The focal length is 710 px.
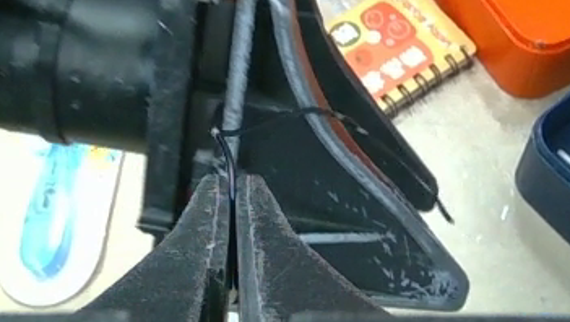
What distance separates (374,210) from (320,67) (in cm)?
7.3

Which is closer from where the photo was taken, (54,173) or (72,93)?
(72,93)

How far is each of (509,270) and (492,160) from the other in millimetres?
69

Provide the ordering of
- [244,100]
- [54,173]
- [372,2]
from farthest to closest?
[372,2] → [54,173] → [244,100]

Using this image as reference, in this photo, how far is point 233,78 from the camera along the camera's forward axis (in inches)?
6.90

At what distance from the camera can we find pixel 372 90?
457mm

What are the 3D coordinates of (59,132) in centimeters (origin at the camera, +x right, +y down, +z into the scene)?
(-7.1, -0.9, 21.8)

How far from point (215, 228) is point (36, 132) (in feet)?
0.43

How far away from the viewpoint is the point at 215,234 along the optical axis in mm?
107

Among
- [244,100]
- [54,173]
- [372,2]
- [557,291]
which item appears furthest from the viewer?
[372,2]

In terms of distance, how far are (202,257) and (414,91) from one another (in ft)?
1.23

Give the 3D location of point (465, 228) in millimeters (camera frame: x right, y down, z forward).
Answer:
(105, 39, 423)

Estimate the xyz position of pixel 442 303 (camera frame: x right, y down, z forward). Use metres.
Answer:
(0.047, 0.043, 0.219)

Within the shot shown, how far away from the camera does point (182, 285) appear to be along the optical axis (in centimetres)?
8.7

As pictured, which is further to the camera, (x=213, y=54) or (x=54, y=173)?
(x=54, y=173)

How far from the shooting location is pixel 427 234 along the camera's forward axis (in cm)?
21.1

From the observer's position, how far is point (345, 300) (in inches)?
3.26

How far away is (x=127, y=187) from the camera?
1.504ft

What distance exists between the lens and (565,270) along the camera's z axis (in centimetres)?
40.7

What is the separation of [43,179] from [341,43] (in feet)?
0.71

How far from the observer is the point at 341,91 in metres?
0.26

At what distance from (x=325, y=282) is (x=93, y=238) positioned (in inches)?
14.79
